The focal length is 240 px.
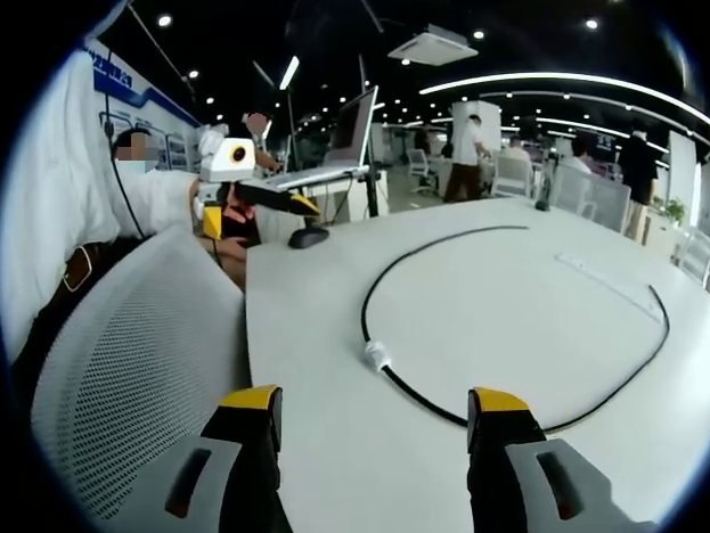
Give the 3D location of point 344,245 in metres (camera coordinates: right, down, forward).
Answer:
(-0.022, -0.045, 0.517)

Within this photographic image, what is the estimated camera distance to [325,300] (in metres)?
0.34

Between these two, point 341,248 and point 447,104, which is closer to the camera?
point 341,248

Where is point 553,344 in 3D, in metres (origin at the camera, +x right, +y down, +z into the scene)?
(0.231, 0.090, 0.201)

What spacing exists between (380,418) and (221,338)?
0.705 ft

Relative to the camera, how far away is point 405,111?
15.149 feet

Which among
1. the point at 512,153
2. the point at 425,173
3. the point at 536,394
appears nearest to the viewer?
the point at 536,394

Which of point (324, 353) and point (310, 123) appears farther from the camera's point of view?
point (310, 123)

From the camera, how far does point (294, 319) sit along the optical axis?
1.007 feet

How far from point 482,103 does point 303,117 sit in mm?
3781

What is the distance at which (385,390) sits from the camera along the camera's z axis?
0.20m

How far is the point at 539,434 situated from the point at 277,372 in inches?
9.28

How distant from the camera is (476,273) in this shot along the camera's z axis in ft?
1.19

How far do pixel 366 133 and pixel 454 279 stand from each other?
1.480 ft

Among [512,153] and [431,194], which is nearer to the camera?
[512,153]

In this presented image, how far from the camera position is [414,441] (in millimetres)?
149

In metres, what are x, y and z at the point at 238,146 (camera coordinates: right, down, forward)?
(-0.176, -0.181, 0.301)

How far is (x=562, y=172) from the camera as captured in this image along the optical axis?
31.14 inches

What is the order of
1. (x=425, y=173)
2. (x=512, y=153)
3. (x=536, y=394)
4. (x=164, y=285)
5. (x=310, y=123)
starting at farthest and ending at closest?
(x=310, y=123) > (x=425, y=173) > (x=512, y=153) > (x=164, y=285) > (x=536, y=394)

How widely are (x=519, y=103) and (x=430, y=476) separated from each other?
237.94 inches

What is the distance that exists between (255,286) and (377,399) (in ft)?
0.96

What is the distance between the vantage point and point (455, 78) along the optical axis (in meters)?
3.42

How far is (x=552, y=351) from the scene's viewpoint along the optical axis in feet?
0.64
